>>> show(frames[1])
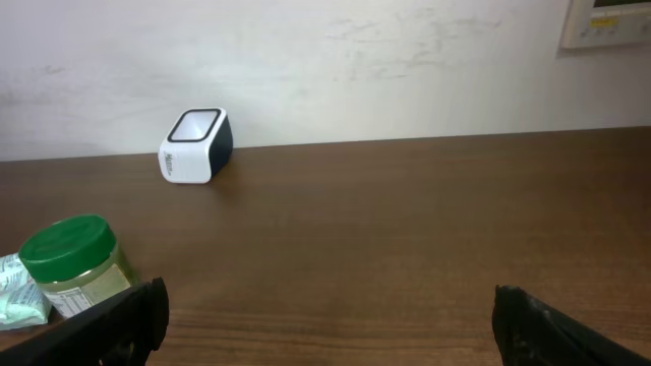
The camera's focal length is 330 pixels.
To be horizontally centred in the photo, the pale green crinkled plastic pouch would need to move right.
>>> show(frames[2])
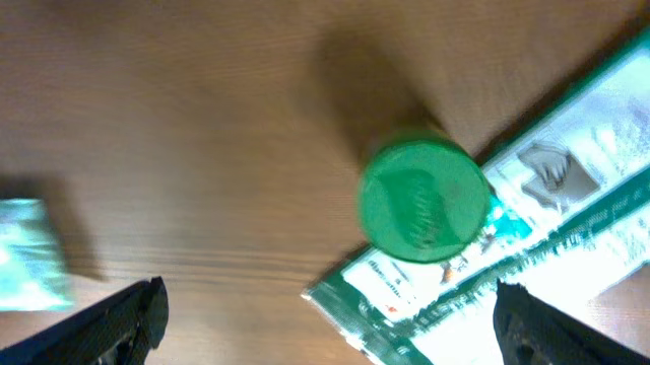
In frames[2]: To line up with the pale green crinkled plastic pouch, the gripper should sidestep left.
